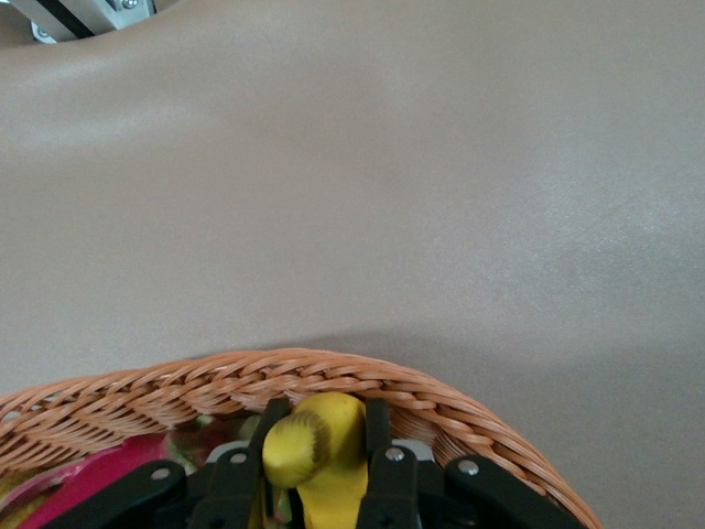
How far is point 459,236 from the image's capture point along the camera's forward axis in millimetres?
234

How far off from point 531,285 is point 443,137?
0.096 m

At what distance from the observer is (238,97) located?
0.851 feet

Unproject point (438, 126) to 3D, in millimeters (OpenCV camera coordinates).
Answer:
(48, -81, 245)

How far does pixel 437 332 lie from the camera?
0.227m

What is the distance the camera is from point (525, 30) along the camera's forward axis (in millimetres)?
248

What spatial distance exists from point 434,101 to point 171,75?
0.538 feet

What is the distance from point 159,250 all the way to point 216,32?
5.59 inches

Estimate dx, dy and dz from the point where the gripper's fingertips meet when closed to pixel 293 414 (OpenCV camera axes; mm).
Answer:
(-8, -13, -31)

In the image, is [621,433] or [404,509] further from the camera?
[621,433]

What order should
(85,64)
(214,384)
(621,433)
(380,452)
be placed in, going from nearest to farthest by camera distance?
(380,452)
(214,384)
(621,433)
(85,64)

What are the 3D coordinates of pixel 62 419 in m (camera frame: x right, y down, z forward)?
(-0.127, 0.066, 0.183)

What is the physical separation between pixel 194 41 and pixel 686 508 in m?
0.372

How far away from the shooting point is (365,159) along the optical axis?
0.807 ft

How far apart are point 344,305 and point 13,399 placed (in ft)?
0.508

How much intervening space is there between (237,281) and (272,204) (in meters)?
0.049

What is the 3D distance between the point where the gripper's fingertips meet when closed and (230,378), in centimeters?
4.3

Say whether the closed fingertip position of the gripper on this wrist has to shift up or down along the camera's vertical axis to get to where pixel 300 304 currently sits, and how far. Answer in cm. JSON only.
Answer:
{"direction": "up", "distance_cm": 3.8}

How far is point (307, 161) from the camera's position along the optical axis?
0.249m

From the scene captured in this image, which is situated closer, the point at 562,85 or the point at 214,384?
the point at 214,384

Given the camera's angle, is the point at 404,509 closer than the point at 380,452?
Yes

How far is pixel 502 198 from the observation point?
9.24 inches

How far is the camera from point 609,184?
0.230m

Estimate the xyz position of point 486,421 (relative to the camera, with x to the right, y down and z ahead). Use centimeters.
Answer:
(4.8, 5.6, 15.4)

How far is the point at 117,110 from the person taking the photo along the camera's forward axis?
26.5cm

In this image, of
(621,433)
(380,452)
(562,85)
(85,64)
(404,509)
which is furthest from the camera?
(85,64)

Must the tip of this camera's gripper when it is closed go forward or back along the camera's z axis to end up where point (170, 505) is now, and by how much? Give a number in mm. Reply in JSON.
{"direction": "back", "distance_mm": 60}
